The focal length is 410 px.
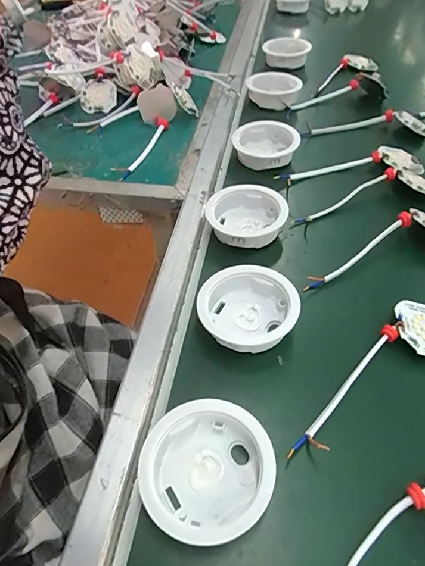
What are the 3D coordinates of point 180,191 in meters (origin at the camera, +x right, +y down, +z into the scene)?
(-0.034, -0.098, 0.438)

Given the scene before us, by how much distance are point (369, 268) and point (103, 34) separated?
0.519 meters

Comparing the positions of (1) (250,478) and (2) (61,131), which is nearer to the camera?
(1) (250,478)

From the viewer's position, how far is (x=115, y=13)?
1.935 feet

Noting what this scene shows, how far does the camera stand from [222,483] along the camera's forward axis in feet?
0.758

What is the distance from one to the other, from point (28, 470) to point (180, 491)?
167 mm

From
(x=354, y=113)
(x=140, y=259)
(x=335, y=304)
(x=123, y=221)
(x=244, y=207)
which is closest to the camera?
(x=335, y=304)

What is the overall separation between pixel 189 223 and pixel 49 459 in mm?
234

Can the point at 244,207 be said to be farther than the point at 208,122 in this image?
No

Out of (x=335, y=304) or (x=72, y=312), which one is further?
(x=72, y=312)

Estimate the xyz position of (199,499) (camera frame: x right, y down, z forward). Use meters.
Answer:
(-0.007, 0.121, 0.226)

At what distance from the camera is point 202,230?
37.8cm

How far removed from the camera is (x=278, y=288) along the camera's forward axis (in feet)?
1.016

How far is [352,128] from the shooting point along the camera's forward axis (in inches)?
20.56

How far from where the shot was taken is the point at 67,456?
0.343 m

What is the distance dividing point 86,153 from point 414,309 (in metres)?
0.401

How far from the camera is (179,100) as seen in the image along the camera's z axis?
0.525 meters

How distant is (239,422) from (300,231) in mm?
207

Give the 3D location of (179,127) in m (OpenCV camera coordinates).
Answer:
(-0.042, -0.202, 0.531)

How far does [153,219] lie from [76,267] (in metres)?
1.064

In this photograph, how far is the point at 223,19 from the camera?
0.817 m

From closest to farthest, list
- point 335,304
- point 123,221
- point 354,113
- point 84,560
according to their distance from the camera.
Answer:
point 84,560 < point 335,304 < point 123,221 < point 354,113

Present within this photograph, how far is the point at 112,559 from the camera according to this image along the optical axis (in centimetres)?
21.1
